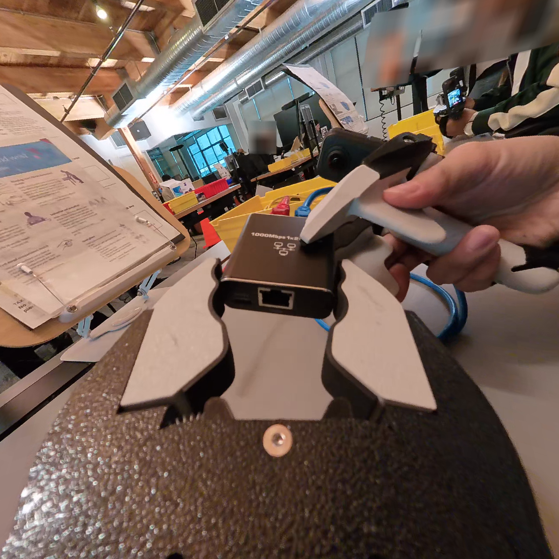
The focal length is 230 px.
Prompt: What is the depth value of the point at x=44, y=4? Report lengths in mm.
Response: 2973mm

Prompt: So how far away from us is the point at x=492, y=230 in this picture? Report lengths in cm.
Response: 12cm

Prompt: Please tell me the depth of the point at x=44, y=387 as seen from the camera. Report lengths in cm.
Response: 38cm

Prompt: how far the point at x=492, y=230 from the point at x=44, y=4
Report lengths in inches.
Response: 214in

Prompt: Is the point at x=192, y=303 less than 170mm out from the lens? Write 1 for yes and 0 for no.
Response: 1

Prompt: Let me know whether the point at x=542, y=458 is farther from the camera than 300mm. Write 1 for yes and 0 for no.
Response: 0

